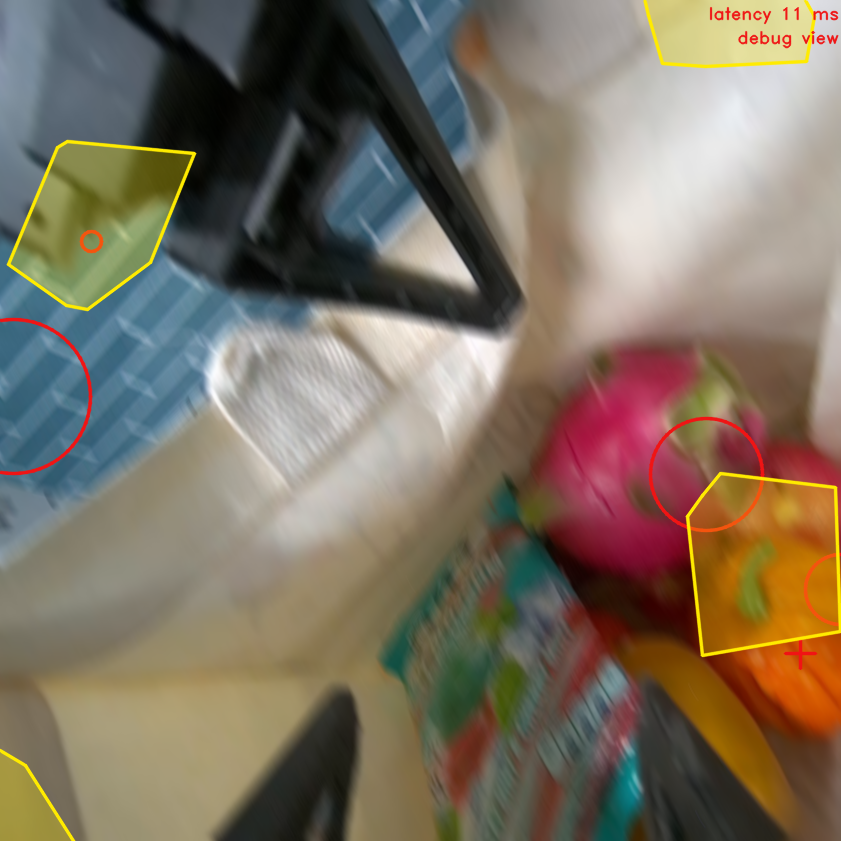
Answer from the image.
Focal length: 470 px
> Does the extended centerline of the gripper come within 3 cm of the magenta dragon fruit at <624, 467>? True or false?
False
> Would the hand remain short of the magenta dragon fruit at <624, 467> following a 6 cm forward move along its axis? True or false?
True
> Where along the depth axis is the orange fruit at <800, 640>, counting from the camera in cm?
Around 16.6 cm
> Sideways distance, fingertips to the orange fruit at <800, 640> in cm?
Right: 11.1 cm
